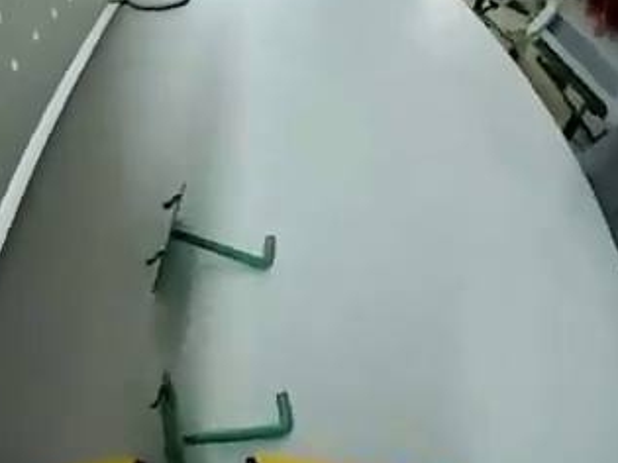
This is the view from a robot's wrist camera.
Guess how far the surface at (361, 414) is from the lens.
13.6 cm.
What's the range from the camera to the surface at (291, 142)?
It's about 20.4 cm away.
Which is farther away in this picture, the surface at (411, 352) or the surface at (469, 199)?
I'd go with the surface at (469, 199).
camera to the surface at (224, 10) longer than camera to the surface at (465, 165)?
yes
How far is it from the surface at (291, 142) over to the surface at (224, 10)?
I'd say 15.3 cm.
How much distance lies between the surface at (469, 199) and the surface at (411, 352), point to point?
My estimate is 9.7 cm.
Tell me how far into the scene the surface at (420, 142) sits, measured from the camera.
Looks like 22.8 cm.
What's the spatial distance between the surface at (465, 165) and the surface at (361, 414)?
Just about 15.3 cm.
